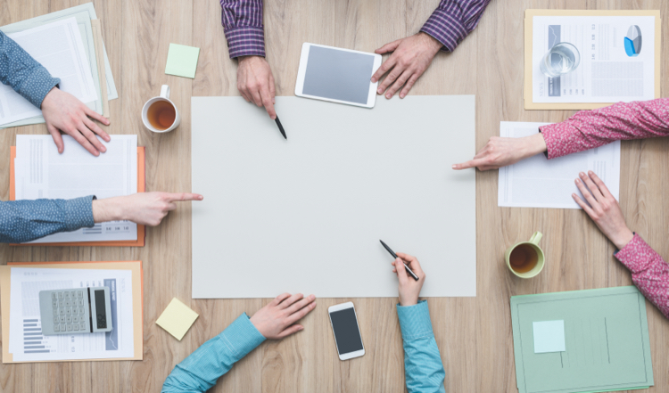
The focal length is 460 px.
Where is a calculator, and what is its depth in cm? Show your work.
Location: (75, 311)
Opposite edges: (39, 313), (111, 309)
Span in pixels = √((111 − 39)² + (313 − 309)²) = 72 px
Physical span ≈ 17.3 cm
Depth = focal length × physical span / span in pixels = 460 × 17.3 / 72 = 110.5 cm
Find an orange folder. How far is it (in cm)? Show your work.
Location: (91, 244)
Opposite edges: (9, 192), (144, 228)
Span in pixels = √((144 − 9)² + (228 − 192)²) = 140 px
Physical span ≈ 34.0 cm
Depth = focal length × physical span / span in pixels = 460 × 34.0 / 140 = 111.7 cm
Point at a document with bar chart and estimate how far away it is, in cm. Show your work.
Location: (69, 343)
Opposite edges: (10, 315), (132, 317)
Span in pixels = √((132 − 10)² + (317 − 315)²) = 122 px
Physical span ≈ 29.8 cm
Depth = focal length × physical span / span in pixels = 460 × 29.8 / 122 = 112.4 cm
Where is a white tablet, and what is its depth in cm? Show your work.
Location: (337, 75)
Opposite edges: (300, 68), (377, 83)
Span in pixels = √((377 − 300)² + (83 − 68)²) = 78 px
Physical span ≈ 19.2 cm
Depth = focal length × physical span / span in pixels = 460 × 19.2 / 78 = 113.2 cm
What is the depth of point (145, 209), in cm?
105.0
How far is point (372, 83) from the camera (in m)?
1.11
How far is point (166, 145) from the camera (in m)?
1.12
